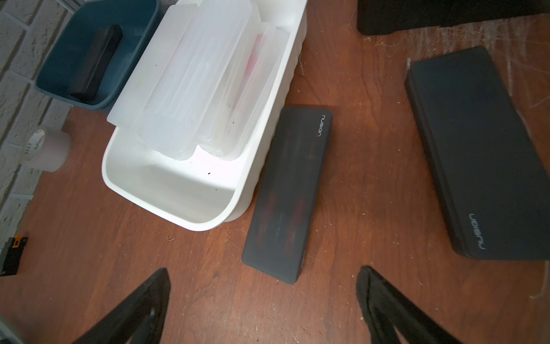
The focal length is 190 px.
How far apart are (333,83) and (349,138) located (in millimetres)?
81

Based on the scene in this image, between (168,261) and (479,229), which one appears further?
(168,261)

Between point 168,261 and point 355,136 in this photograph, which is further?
point 168,261

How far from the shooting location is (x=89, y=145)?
0.44m

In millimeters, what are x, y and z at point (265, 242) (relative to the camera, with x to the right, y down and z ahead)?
(1, 79, 222)

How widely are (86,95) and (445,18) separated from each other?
694mm

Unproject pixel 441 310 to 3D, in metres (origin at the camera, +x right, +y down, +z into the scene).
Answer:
(0.161, 0.120, 0.175)

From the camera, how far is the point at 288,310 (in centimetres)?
21.6

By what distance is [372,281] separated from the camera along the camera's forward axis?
92 millimetres

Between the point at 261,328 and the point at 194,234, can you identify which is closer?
the point at 261,328

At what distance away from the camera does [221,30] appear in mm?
242

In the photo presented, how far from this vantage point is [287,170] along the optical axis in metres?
0.24

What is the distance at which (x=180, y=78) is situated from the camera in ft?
0.80

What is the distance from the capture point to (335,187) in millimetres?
233

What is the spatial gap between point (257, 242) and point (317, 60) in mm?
256

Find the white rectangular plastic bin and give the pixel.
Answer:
(166,202)

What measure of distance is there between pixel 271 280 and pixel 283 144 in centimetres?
15.5

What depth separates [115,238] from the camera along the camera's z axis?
13.23 inches
